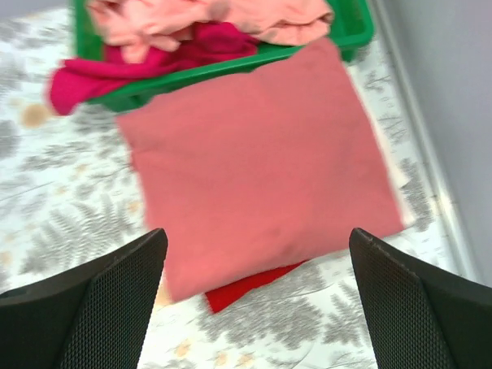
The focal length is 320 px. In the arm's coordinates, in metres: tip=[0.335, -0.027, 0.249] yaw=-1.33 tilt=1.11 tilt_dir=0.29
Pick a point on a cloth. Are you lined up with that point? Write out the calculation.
Cloth: pixel (82, 80)
Where the gripper would land, going straight down: (273, 253)
Offset right in the picture: about -0.226 m
Offset up in the picture: about 0.201 m
Picture right, in the arm's axes = (cos(yaw), sin(yaw)) = (cos(-1.33), sin(-1.33)) = (0.238, -0.971)
Picture up, in the arm's axes = (-sin(yaw), cos(yaw)) = (0.971, 0.238)
Move = offset right * picture right + offset up * picture up = -0.226 * (0.238, -0.971) + 0.201 * (0.971, 0.238) = (0.141, 0.267) m
Goal = tip + move = (0.335, -0.027) + (0.141, 0.267) = (0.476, 0.240) m
Length of the move = sqrt(0.141^2 + 0.267^2) = 0.302 m
Lined up (within 0.02 m)? 0.302 >= 0.02, so no
